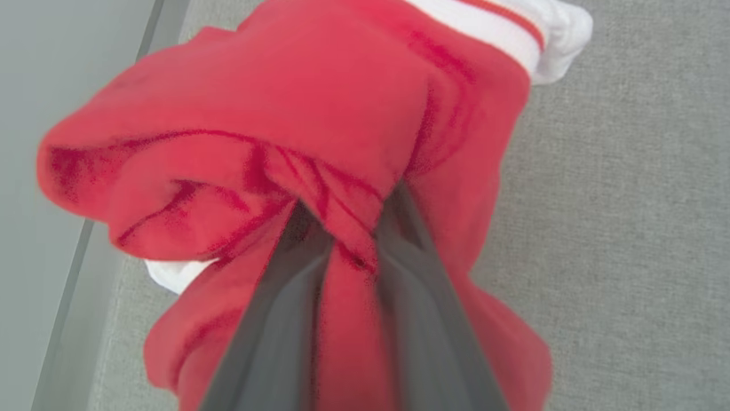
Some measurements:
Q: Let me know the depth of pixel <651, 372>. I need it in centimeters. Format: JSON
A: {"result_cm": 18.5}
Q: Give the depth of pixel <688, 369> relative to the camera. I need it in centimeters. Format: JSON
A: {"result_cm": 18.3}
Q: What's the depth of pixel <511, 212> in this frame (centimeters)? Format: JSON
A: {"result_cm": 20.2}
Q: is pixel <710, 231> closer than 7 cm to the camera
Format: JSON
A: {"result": false}
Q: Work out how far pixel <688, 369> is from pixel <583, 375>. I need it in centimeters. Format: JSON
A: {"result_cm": 4.3}
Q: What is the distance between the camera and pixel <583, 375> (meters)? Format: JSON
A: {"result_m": 0.190}
